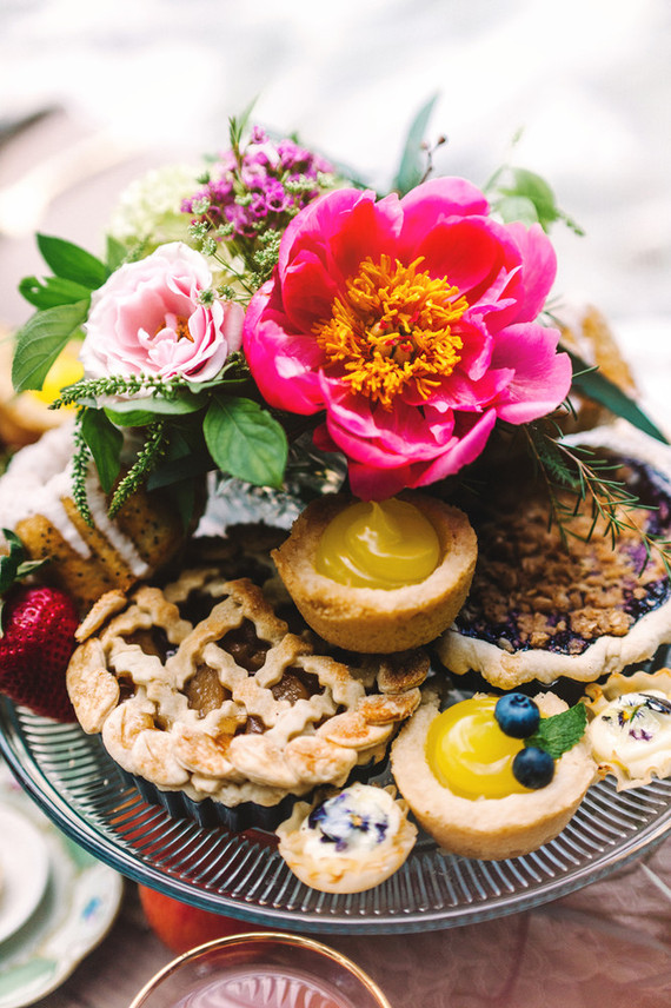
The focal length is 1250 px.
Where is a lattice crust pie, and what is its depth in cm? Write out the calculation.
Pixel: (230, 695)
Edges: (74, 660), (392, 730)
Size in the image = √((392 − 74)² + (730 − 660)²) = 326 px
Actual size ≈ 11.2 cm
Distance = focal length × actual size / size in the image = 1250 × 11.2 / 326 = 42.9 cm
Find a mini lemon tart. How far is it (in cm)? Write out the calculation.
Pixel: (379, 569)
Edges: (280, 574), (473, 567)
Size in the image = √((473 − 280)² + (574 − 567)²) = 193 px
Actual size ≈ 6.4 cm
Distance = focal length × actual size / size in the image = 1250 × 6.4 / 193 = 41.5 cm
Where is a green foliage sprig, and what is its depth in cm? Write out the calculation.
Pixel: (140, 465)
Edges: (111, 517), (165, 423)
Size in the image = √((165 − 111)² + (517 − 423)²) = 108 px
Actual size ≈ 3.7 cm
Distance = focal length × actual size / size in the image = 1250 × 3.7 / 108 = 42.8 cm
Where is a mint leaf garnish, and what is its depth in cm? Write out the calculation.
Pixel: (560, 730)
Edges: (536, 747), (586, 713)
Size in the image = √((586 − 536)² + (747 − 713)²) = 60 px
Actual size ≈ 2.0 cm
Distance = focal length × actual size / size in the image = 1250 × 2.0 / 60 = 41.7 cm
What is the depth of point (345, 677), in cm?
42.6
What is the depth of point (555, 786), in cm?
40.1
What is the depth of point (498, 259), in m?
0.410
